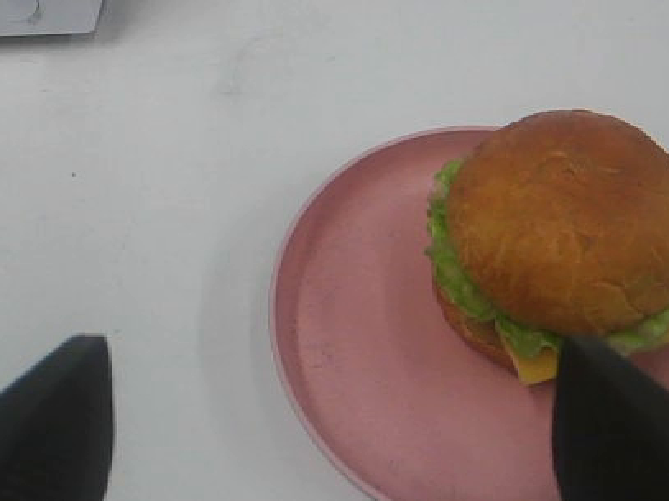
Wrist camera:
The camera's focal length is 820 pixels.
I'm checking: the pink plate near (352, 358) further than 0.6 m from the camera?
no
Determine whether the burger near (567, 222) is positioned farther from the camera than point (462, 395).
no
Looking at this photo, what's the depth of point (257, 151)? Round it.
about 46 cm
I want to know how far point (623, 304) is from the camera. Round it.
about 31 cm
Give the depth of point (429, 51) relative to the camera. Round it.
about 51 cm
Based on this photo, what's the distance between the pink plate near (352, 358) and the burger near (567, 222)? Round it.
about 13 cm
